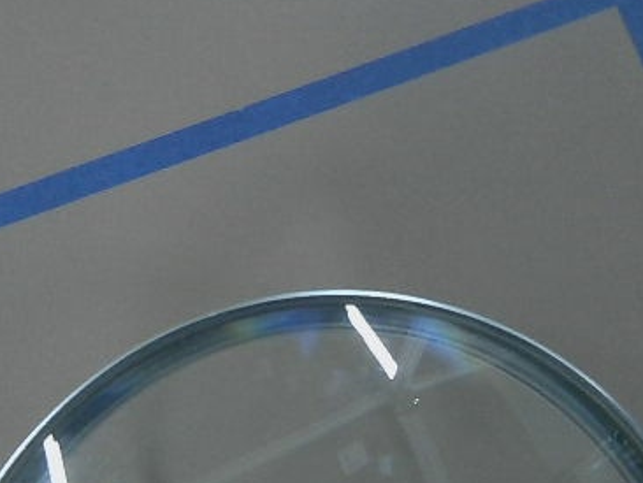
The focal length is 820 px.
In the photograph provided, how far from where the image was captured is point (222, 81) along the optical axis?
0.256 metres

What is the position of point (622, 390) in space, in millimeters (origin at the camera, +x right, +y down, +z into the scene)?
(93, 46, 252)

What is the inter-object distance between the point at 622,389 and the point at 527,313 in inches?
1.47

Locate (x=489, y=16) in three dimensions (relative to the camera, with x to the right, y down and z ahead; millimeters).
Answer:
(54, -73, 266)

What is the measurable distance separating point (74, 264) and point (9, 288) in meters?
0.020

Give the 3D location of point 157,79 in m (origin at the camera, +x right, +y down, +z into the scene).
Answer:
(-0.051, -0.050, 0.255)

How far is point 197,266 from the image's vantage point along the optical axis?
0.812 feet

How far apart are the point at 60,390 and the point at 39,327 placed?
2.0 centimetres

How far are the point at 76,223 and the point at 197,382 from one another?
63 mm

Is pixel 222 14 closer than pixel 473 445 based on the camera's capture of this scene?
No

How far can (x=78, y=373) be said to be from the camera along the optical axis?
241 mm

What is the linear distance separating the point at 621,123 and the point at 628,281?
0.167 ft

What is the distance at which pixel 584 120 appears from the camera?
0.263 m

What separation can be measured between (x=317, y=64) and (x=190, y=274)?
0.078 m

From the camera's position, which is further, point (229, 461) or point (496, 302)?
point (496, 302)

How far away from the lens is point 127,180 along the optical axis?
24.9 centimetres

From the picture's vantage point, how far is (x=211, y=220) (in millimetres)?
250

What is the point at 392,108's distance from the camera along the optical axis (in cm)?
25.9

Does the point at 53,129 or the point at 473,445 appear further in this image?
the point at 53,129

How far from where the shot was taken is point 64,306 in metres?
0.243

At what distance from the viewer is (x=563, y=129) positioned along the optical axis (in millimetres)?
262
